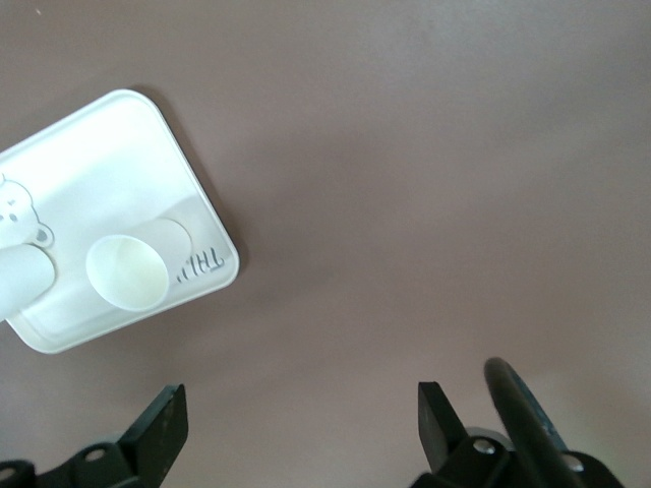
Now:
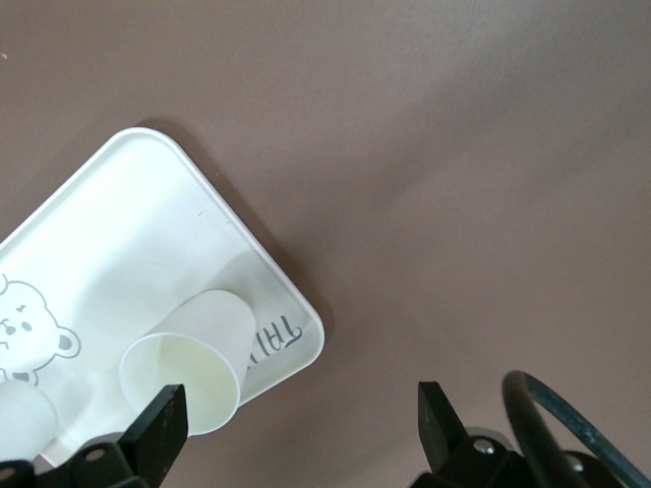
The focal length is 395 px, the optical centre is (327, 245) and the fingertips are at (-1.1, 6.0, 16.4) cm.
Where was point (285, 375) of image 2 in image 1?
[204, 290]
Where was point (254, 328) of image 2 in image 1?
[190, 252]
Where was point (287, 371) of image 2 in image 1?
[206, 288]
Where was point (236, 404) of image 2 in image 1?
[162, 296]
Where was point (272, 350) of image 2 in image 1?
[199, 271]
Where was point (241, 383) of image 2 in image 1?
[170, 285]
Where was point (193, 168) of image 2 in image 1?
[166, 128]
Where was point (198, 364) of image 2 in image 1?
[144, 264]
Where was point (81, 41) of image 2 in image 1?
[99, 16]
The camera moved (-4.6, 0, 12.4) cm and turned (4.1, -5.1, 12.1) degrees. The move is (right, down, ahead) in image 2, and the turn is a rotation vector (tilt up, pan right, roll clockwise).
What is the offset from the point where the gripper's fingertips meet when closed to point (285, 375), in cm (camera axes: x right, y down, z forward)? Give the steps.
Match in image 1: (204, 290)
Lens distortion: small
Without the rotation = (204, 290) rotated by (-4.1, 5.1, -12.1) degrees = (255, 338)
Disparity in y = 338 - 375 = -37 px
Pixels from centre = 338 - 245 = 93 px
Depth = (focal length · move down - pixels from centre · move ahead) / disparity = (395 · 0 - 93 · 12.4) / (-37) = (0 - 1153.2) / (-37) = -1153.2 / (-37) = 31.2 cm
Right of the camera = (x - centre x) · depth / focal length = (285 - 327) · 31.2 / 395 = -3.3 cm
Down from the camera = (y - centre y) · depth / focal length = (375 - 245) · 31.2 / 395 = 10.3 cm
From the fingertips = (right, down, depth) - fingertips = (-3.3, 10.3, 31.2) - (-1.1, 6.0, 16.4) = (-2.2, 4.3, 14.8) cm
Between the fingers? no
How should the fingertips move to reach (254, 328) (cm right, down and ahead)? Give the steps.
Match in image 1: (190, 252)
Lens distortion: small
Without the rotation = (190, 252) rotated by (-4.1, 5.1, -12.1) degrees = (235, 304)
Disparity in y = 304 - 328 = -24 px
Pixels from centre = 304 - 245 = 59 px
Depth = (focal length · move down - pixels from centre · move ahead) / disparity = (395 · 0 - 59 · 12.4) / (-24) = (0 - 731.6) / (-24) = -731.6 / (-24) = 30.5 cm
Right of the camera = (x - centre x) · depth / focal length = (254 - 327) · 30.5 / 395 = -5.6 cm
Down from the camera = (y - centre y) · depth / focal length = (328 - 245) · 30.5 / 395 = 6.4 cm
From the fingertips = (right, down, depth) - fingertips = (-5.6, 6.4, 30.5) - (-1.1, 6.0, 16.4) = (-4.5, 0.4, 14.1) cm
Between the fingers? no
